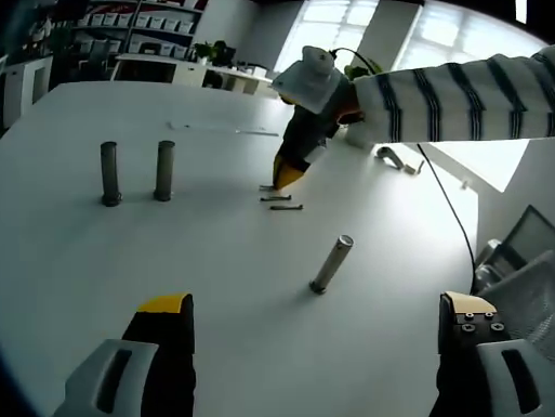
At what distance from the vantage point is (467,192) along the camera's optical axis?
3.707 feet

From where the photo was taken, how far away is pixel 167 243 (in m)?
0.200

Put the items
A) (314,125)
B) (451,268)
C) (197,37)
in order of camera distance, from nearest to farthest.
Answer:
1. (314,125)
2. (451,268)
3. (197,37)

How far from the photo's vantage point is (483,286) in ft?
2.482

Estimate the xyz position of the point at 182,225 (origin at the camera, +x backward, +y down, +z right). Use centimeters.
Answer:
(-22.4, 1.9, -10.0)

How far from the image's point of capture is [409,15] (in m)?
1.699

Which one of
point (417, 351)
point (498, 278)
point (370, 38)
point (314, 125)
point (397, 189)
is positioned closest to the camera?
point (417, 351)

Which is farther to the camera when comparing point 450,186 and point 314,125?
point 450,186

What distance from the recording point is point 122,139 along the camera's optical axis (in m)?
0.324

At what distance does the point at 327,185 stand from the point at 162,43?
521.0 cm

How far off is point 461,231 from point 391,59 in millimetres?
2572

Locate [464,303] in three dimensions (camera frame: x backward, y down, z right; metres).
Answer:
(-0.075, 0.048, 0.086)

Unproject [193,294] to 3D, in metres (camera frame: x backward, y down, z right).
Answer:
(-0.167, 0.068, -0.070)

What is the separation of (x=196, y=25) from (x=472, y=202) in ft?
18.393

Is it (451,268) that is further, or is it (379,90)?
(451,268)

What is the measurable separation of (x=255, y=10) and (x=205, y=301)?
6194 millimetres

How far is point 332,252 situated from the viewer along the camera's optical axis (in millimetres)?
185

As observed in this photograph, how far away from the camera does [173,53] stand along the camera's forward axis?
373.2 centimetres

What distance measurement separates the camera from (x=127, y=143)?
1.040 feet

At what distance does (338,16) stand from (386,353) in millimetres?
4102

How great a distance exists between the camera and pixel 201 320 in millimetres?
151

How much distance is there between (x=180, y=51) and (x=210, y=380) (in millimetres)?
5468

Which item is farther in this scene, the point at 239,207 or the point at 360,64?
the point at 360,64
